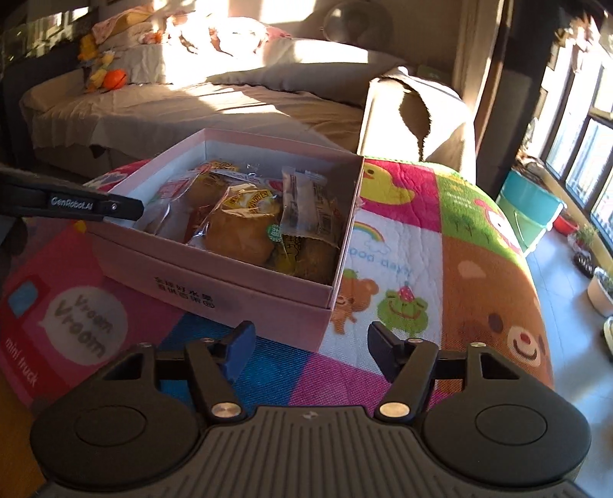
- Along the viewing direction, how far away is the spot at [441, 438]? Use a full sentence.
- Relative to the camera, the spot at [441, 438] sits at a depth of 44 millimetres.
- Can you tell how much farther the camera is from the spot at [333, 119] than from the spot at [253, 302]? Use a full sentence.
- The distance from the camera to the spot at [333, 119] exceeds that to the spot at [253, 302] by 701 millimetres.
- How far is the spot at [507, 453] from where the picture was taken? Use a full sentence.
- The distance from the camera to the spot at [507, 453] is 35 millimetres.
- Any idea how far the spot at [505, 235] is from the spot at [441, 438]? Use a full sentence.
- The spot at [505, 235] and the spot at [441, 438] sit about 408 millimetres from each other.
